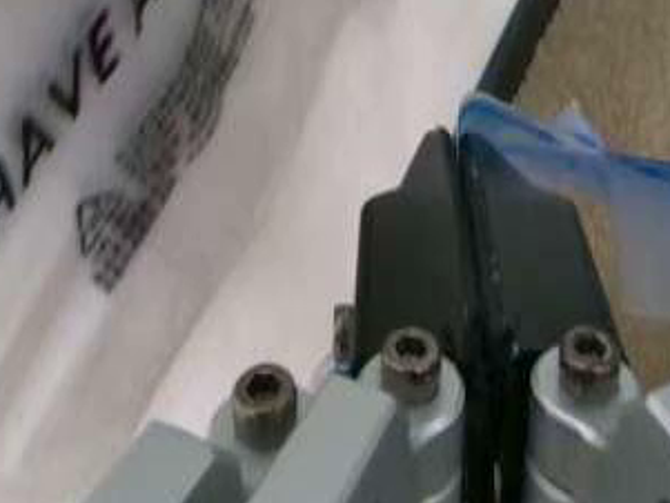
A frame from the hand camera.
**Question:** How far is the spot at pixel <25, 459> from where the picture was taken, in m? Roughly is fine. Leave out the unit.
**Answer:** 0.28

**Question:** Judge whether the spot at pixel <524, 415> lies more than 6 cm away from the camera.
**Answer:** Yep

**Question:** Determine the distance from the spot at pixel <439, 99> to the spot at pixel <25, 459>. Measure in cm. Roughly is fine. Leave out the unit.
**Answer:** 29

